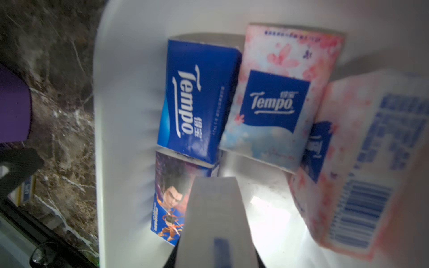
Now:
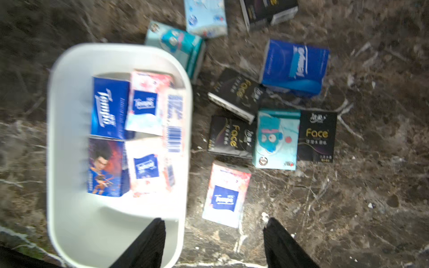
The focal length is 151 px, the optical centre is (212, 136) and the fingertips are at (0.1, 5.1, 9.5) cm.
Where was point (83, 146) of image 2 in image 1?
[149, 163]
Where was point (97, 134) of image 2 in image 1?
[168, 146]
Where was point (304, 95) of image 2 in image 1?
out of view
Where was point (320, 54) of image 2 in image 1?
out of view
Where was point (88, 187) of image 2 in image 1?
[153, 225]
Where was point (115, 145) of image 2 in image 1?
[198, 173]
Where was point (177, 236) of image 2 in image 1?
out of view
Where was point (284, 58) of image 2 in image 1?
out of view
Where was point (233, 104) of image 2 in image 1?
out of view
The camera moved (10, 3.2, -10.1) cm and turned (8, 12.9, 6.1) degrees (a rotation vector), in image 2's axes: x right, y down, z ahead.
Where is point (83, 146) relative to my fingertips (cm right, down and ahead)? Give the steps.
In image 1: (149, 163)
Lens distortion: small
With the camera's turn undone = (149, 163) rotated by (-8, -12.9, -6.1) degrees = (105, 201)
Shift in y = 201 − 146 = 55 px
Pixels from centre = 201 − 136 = 65 px
Depth = (focal length × move down − pixels from centre × move ahead) ÷ shift = (151 × 3.2 − 65 × (-10.1)) ÷ 55 = (483.2 − (-656.5)) ÷ 55 = 1139.7 ÷ 55 = 20.7 cm
Right of the camera ≈ -17.7 cm
Down from the camera ≈ 1.2 cm
Offset = (right, down, depth) − fingertips = (-17.7, 1.2, 20.7) − (0.1, 5.1, 9.5) = (-17.8, -3.9, 11.2) cm
Between the fingers? no
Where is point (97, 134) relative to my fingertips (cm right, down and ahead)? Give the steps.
In image 1: (168, 146)
Lens distortion: small
With the camera's turn undone = (168, 146) rotated by (-8, -12.9, -6.1) degrees = (129, 177)
Shift in y = 177 − 134 = 43 px
Pixels from centre = 177 − 136 = 41 px
Depth = (focal length × move down − pixels from centre × move ahead) ÷ shift = (151 × 3.2 − 41 × (-10.1)) ÷ 43 = (483.2 − (-414.1)) ÷ 43 = 897.3 ÷ 43 = 20.9 cm
Right of the camera = (x − centre x) × depth ÷ focal length = (97 − 212) × 20.9 ÷ 151 = -15.9 cm
Down from the camera = (y − centre y) × depth ÷ focal length = (134 − 136) × 20.9 ÷ 151 = -0.3 cm
Offset = (right, down, depth) − fingertips = (-15.9, -0.3, 20.9) − (0.1, 5.1, 9.5) = (-16.0, -5.4, 11.4) cm
Between the fingers? no
